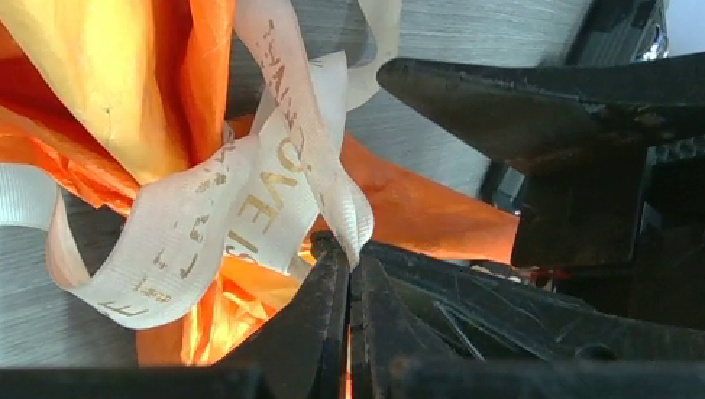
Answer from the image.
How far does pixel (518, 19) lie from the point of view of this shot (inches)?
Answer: 17.1 in
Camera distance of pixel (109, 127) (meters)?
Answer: 0.132 m
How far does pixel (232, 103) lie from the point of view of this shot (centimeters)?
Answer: 25.1 cm
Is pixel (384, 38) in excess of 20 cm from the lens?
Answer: yes
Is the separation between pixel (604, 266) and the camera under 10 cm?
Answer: no
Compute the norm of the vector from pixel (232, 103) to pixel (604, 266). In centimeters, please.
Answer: 15.1 cm
